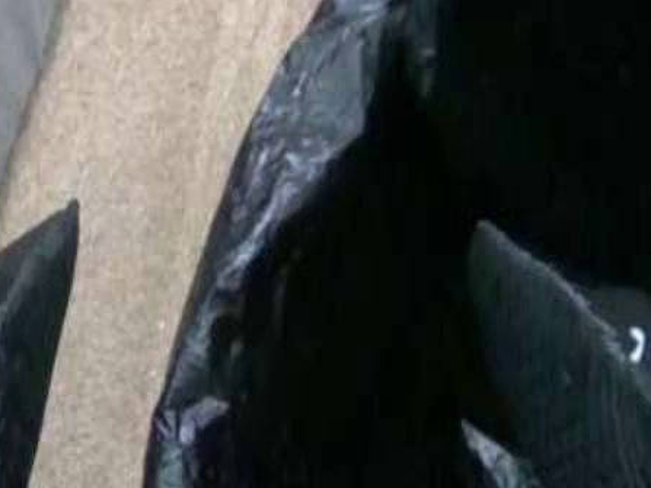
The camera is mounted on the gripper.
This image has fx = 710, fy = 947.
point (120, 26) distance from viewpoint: 471mm
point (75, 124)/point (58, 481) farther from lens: point (75, 124)
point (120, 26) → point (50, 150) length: 83mm
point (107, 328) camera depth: 401mm
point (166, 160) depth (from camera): 436mm
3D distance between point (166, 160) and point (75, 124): 66mm
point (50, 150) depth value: 435mm
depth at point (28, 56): 421mm
